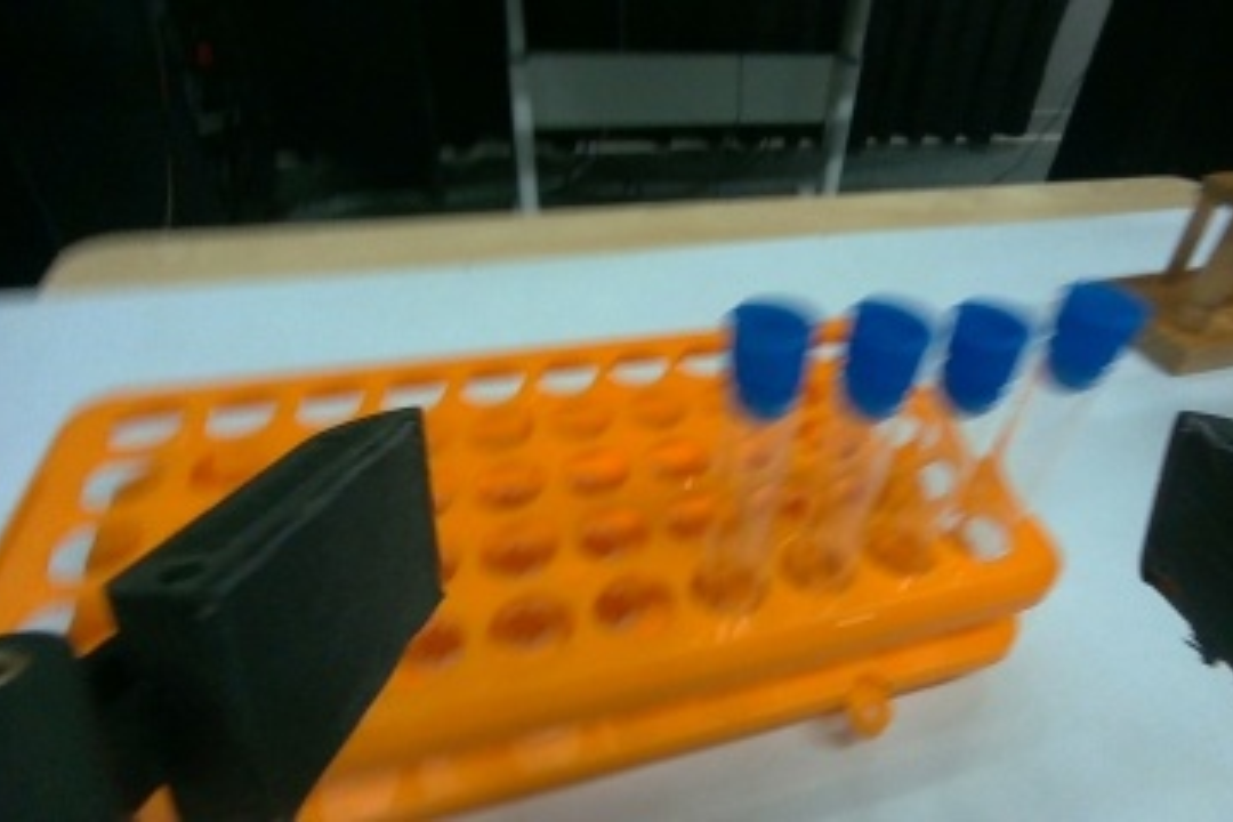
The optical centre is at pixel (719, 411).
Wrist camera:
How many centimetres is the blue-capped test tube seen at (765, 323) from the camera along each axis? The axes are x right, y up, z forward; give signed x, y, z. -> (0.8, 1.6, 13.4)
